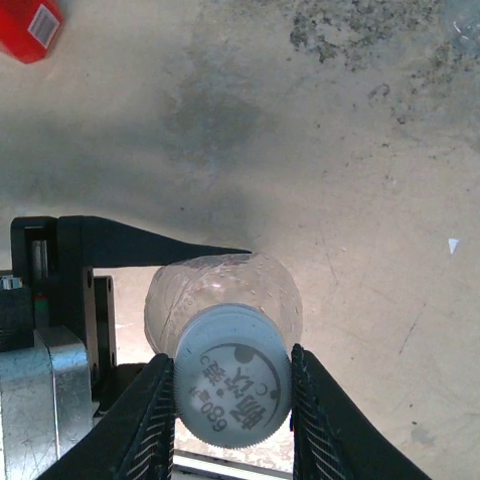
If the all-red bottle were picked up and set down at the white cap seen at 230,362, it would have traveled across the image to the right.
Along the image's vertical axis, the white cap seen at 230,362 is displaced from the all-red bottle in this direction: down.
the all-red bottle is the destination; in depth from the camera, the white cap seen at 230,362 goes farther
